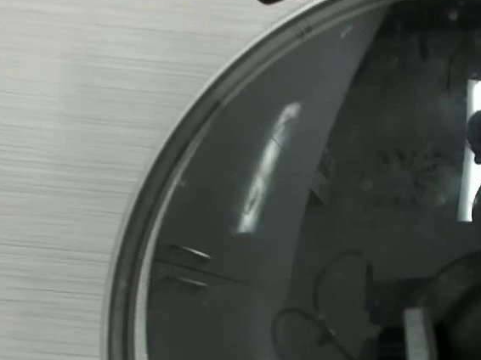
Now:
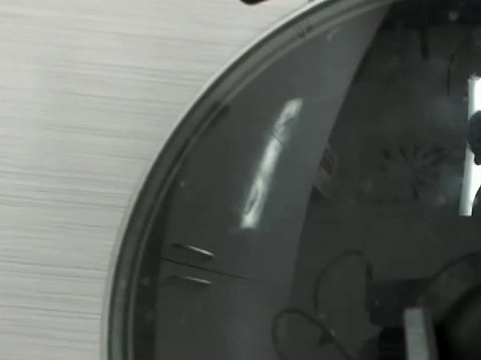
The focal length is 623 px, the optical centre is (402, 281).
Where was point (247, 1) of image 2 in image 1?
[264, 0]
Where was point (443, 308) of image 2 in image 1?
moved
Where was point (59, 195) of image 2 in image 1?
[84, 184]
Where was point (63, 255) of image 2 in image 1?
[89, 241]
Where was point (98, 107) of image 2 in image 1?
[120, 99]
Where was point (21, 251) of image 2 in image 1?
[50, 238]
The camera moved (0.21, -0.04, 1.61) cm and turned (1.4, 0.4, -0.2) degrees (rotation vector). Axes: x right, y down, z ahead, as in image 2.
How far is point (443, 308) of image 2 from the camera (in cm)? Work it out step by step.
Match in image 1: it moved, so can't triangulate
Depth ≈ 15.7 cm
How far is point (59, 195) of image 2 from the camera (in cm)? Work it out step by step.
Match in image 1: (84, 184)
Lens distortion: small
Corrected for the turn = (84, 184) rotated by (-1.4, -0.4, 0.2) degrees = (80, 198)
Parallax in x = 80 - 59 = 21 px
Pixels from centre = 80 - 402 = -322 px
Depth = (focal length · move right - pixels from centre · move ahead) / parallax = (623 · 0.21 - (-322) · 1.61) / 21 = (130.83 - (-518.42)) / 21 = 649.25 / 21 = 30.9 cm
